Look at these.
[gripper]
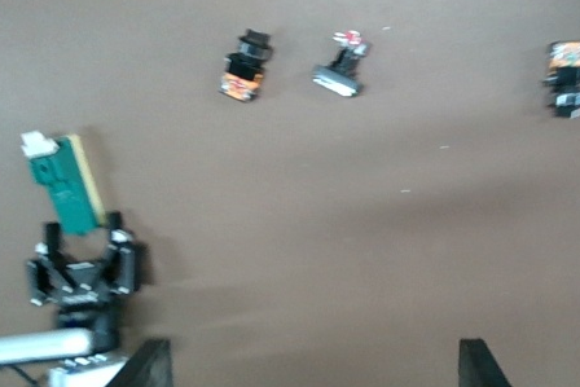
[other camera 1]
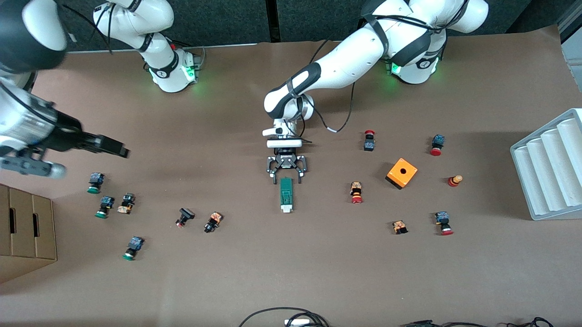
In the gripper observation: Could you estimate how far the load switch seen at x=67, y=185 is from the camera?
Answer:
60.3 cm.
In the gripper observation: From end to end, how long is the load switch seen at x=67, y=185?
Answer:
12.6 cm.
